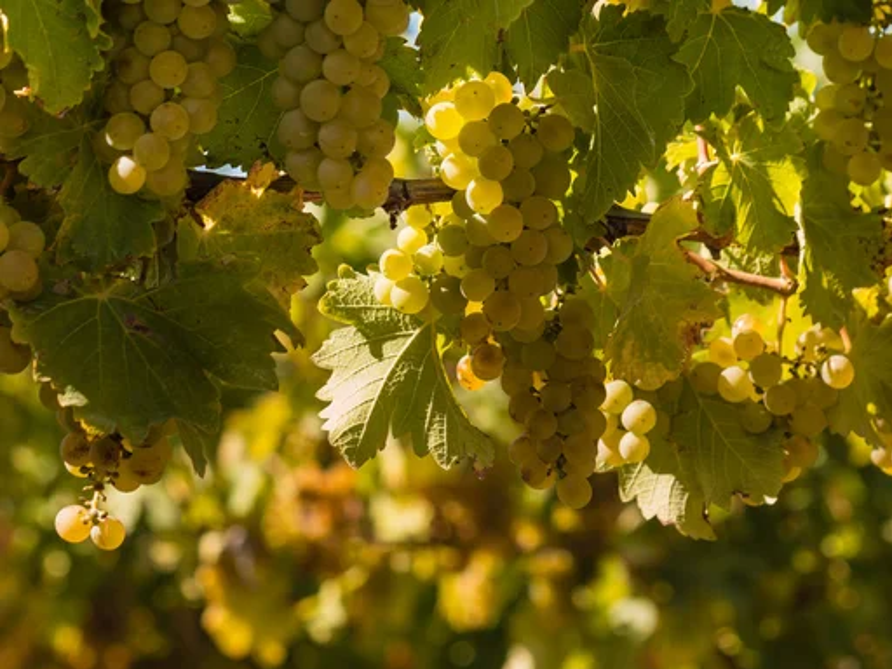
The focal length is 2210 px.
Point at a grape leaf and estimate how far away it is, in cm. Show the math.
Location: (155, 347)
Edges: (37, 354), (295, 333)
Span in the image = √((295 − 37)² + (354 − 333)²) = 259 px
True span ≈ 10.0 cm
Distance = focal length × true span / span in the image = 2210 × 10.0 / 259 = 85.3 cm
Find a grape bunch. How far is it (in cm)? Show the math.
Location: (777, 385)
Edges: (708, 347), (826, 415)
Span in the image = √((826 − 708)² + (415 − 347)²) = 136 px
True span ≈ 6.3 cm
Distance = focal length × true span / span in the image = 2210 × 6.3 / 136 = 102.4 cm
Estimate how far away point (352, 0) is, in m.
0.846
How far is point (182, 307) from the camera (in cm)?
86.2
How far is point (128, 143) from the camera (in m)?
0.830
